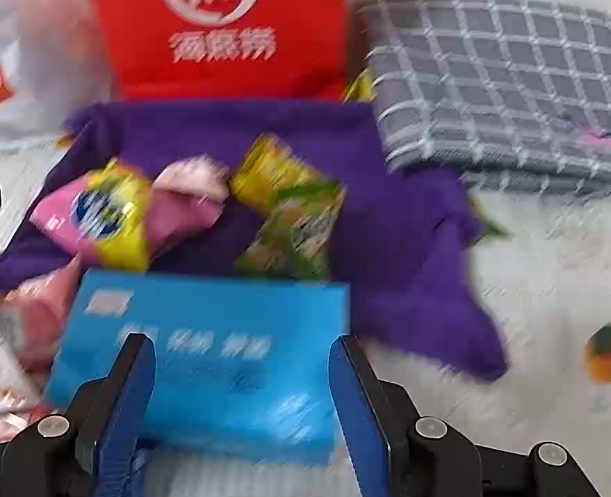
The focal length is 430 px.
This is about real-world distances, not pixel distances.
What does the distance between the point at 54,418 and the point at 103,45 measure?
1.432 feet

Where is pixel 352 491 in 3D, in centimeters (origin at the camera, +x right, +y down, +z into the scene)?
(3.1, 13.7, 21.4)

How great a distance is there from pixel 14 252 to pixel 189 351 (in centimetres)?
18.0

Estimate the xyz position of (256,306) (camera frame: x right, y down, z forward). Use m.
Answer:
(-0.025, 0.031, 0.222)

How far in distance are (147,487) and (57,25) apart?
0.411 metres

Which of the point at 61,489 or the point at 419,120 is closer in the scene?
the point at 61,489

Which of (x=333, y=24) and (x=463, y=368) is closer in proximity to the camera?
(x=463, y=368)

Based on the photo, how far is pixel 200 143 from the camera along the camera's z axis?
1.285 ft

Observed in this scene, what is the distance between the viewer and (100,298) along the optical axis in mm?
222

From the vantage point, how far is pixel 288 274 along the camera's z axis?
0.274m

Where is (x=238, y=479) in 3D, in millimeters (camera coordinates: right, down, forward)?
(-34, 132, 217)

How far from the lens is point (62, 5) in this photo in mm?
332

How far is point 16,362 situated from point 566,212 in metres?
0.442

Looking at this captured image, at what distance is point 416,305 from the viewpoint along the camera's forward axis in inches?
9.75

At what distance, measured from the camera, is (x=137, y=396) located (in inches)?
3.69

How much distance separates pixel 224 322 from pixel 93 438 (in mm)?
146

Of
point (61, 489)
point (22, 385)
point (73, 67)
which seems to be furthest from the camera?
point (73, 67)

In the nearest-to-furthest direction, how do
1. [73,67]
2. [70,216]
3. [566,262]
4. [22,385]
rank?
[22,385], [70,216], [566,262], [73,67]

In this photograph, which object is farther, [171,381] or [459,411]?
[459,411]

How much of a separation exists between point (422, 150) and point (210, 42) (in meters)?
0.209

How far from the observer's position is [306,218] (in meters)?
0.265

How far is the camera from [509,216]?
1.111 ft

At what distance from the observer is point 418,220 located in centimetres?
32.0
